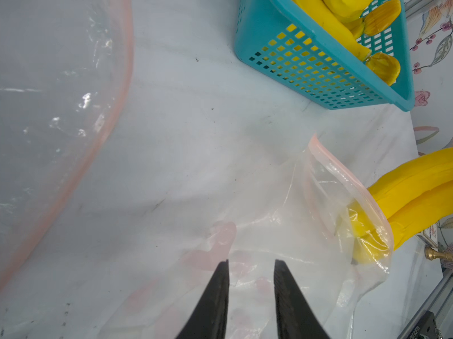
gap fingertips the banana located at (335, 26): 27.9 cm.
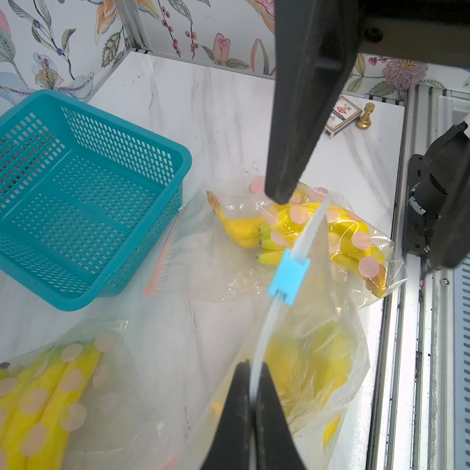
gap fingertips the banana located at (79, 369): 32.1 cm.
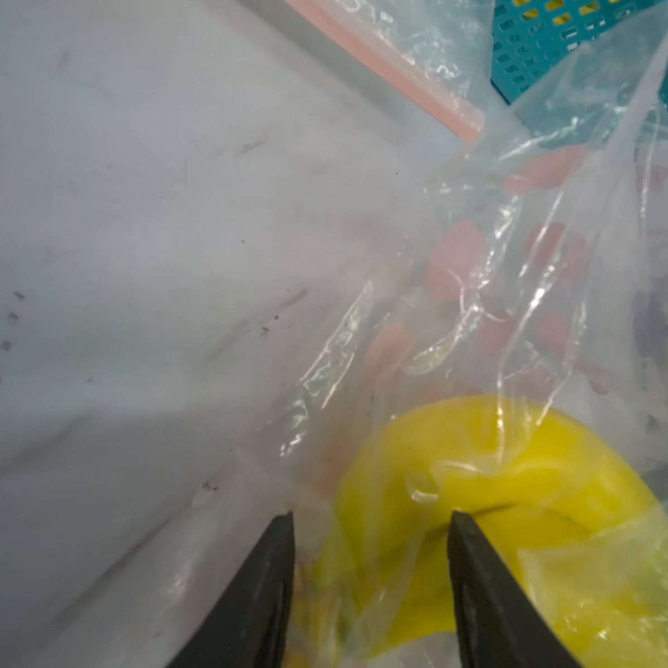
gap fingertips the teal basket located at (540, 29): 26.2 cm.
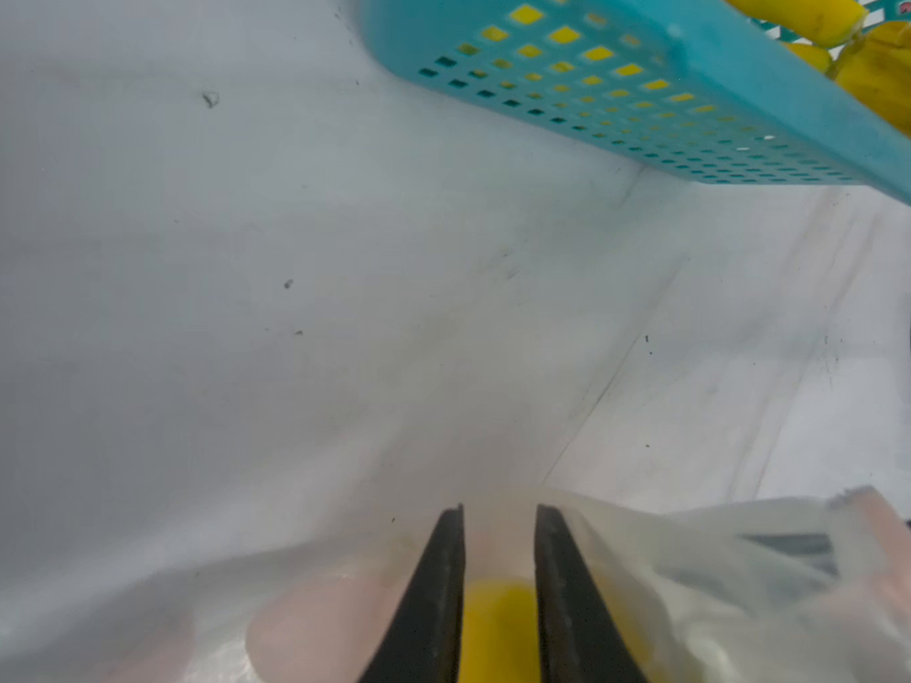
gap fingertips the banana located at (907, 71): 18.0 cm.
